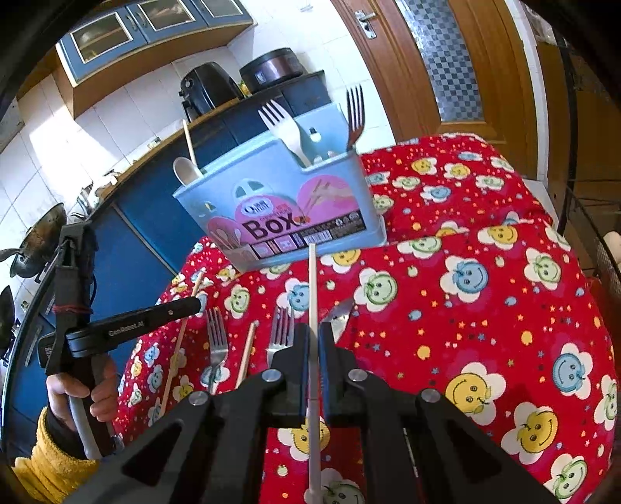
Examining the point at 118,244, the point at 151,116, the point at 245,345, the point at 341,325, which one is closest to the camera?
the point at 341,325

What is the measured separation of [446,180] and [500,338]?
0.217m

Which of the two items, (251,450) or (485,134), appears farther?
(485,134)

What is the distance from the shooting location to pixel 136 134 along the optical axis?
0.786 meters

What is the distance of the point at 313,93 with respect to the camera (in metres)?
1.012

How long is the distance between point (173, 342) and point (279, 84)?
3.488 feet

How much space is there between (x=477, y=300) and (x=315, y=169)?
158 mm

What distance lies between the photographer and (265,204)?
0.204m

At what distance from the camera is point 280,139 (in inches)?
6.34

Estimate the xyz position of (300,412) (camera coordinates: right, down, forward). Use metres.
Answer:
(-0.003, 0.045, 0.064)

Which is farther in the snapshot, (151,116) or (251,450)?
(151,116)

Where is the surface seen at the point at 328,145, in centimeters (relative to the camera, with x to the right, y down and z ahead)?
(1.8, -12.4, 21.5)

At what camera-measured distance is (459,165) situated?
10.08 inches

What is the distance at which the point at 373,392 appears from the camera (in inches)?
2.67

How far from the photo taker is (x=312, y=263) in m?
0.168

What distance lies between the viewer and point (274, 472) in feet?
0.390

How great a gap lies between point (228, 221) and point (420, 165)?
0.267 meters

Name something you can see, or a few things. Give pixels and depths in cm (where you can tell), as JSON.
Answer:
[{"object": "blue utensil box", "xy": [280, 217], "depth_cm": 21.4}, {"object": "white chopstick", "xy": [313, 279]}, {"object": "red smiley-print tablecloth", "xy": [485, 248], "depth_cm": 15.6}, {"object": "white spoon", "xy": [185, 171], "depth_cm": 23.4}, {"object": "dark metal fork", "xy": [355, 113], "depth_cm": 13.8}, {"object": "white fork", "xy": [285, 128], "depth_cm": 20.3}]
